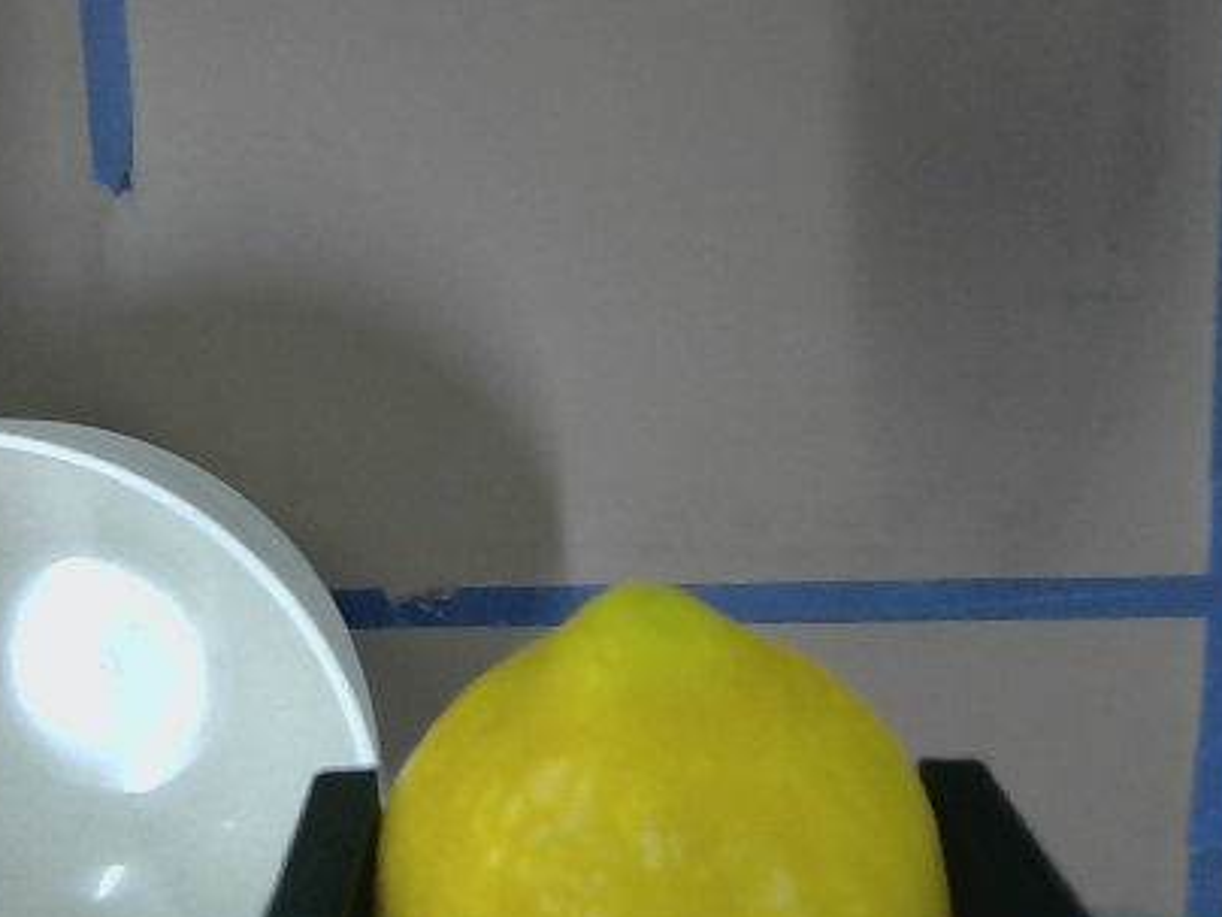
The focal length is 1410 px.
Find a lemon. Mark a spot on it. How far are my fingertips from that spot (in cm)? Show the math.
Where the fingertips would meet: at (645, 836), depth ≈ 16.0 cm
Lemon: at (660, 842), depth ≈ 11.6 cm
Ahead = object depth - fingertip depth = 11.6 - 16.0 = -4.4 cm
Right of the fingertips ≈ -0.2 cm
Down from the fingertips ≈ -1.6 cm
Distance = √(ahead² + right² + down²) = √((-4.4)² + (-0.2)² + (-1.6)²) = 4.7 cm
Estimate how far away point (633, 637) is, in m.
0.13
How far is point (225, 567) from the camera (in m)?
0.31
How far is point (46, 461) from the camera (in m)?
0.30
